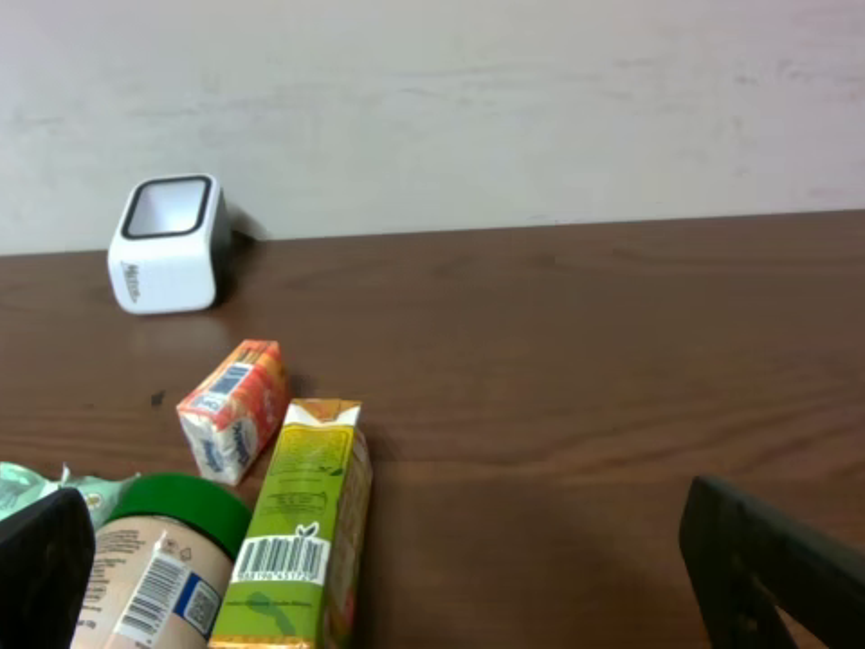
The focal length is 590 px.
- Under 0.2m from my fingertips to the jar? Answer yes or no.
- Yes
